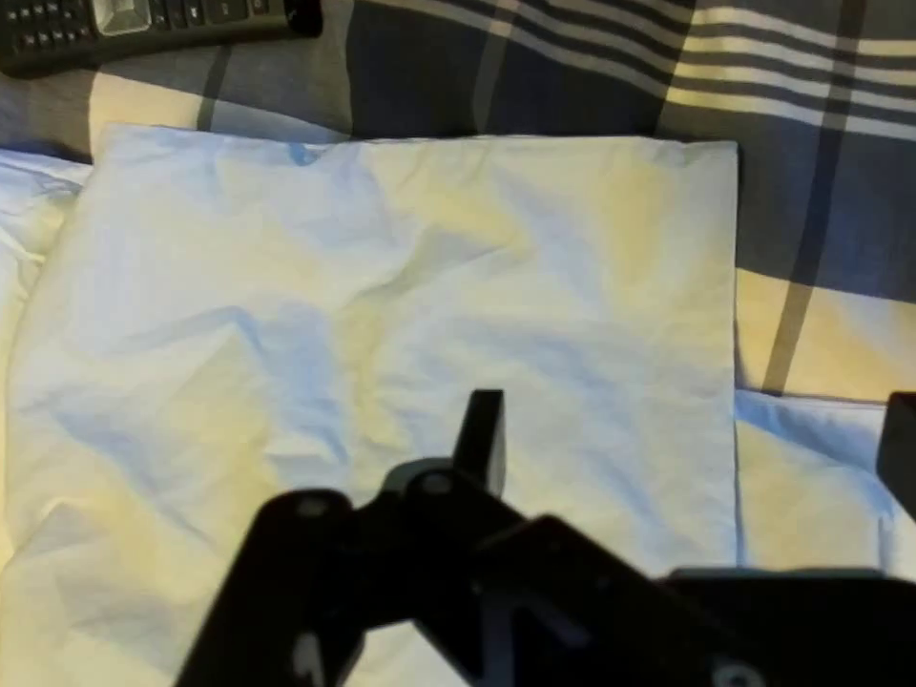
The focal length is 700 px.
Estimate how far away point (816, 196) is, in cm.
27.9
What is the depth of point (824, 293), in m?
0.282
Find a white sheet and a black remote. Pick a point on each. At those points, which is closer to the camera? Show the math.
White sheet: pixel (291, 289), depth ≈ 31.6 cm
Black remote: pixel (53, 36), depth ≈ 36.7 cm
Comparison: 31.6 < 36.7
Closer to the camera: white sheet
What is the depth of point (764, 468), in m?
0.286
